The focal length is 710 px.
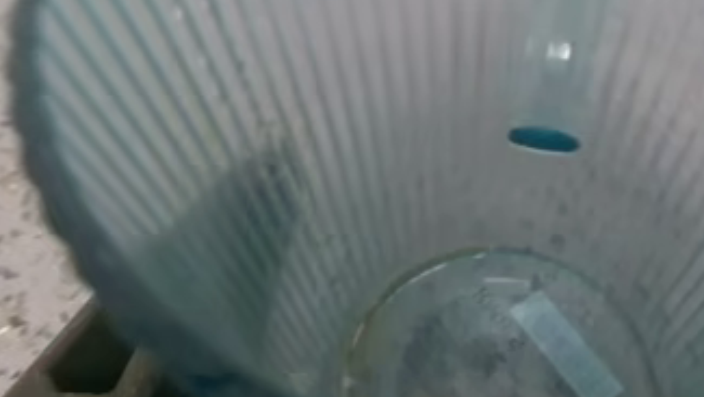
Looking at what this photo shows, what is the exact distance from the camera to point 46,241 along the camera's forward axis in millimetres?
170

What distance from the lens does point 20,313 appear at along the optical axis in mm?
161

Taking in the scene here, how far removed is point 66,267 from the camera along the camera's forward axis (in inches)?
6.52

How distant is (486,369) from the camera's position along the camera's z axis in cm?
14.1

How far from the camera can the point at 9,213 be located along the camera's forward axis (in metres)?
0.17
